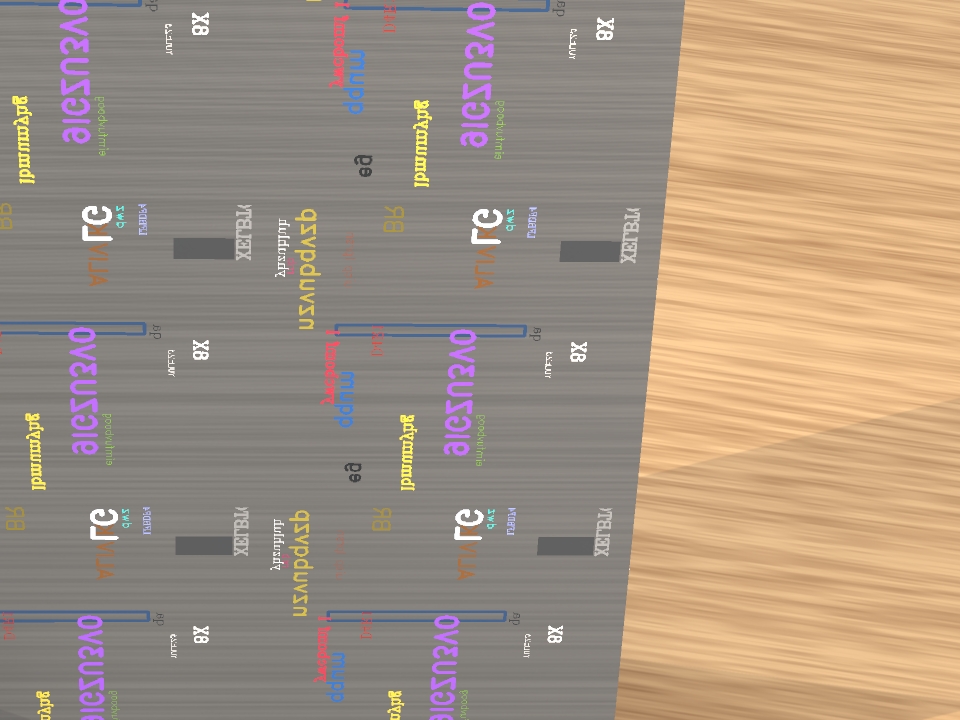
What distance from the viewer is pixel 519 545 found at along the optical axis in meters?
0.859

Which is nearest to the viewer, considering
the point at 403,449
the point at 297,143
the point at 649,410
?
the point at 297,143

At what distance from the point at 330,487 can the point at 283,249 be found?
0.241 ft

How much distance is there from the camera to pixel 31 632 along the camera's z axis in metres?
0.867

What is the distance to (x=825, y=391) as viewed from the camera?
1.060 meters

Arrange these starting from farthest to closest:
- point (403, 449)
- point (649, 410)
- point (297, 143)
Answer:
point (649, 410)
point (403, 449)
point (297, 143)

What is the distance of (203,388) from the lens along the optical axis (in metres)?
0.823

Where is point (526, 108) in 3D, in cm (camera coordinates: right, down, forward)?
(1.1, -5.8, 78.0)

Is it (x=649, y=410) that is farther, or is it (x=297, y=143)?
(x=649, y=410)

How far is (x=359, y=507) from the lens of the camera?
2.784 feet

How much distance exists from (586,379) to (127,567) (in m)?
0.127

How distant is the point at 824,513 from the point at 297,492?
0.735 feet

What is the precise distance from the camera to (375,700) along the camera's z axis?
888 mm

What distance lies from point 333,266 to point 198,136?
0.158 ft

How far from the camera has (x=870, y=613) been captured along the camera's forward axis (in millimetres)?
977

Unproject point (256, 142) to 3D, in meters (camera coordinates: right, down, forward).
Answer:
(-0.051, -0.050, 0.781)

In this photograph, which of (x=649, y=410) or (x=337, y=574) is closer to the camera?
(x=337, y=574)

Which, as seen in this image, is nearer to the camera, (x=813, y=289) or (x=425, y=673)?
(x=425, y=673)

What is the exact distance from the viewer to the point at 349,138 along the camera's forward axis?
78.2cm

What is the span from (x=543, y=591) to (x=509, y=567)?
0.012m

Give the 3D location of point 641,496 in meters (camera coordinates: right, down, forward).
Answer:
(0.048, 0.041, 1.014)

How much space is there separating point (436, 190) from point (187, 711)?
17.5 centimetres

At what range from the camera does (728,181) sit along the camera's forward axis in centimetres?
115.2
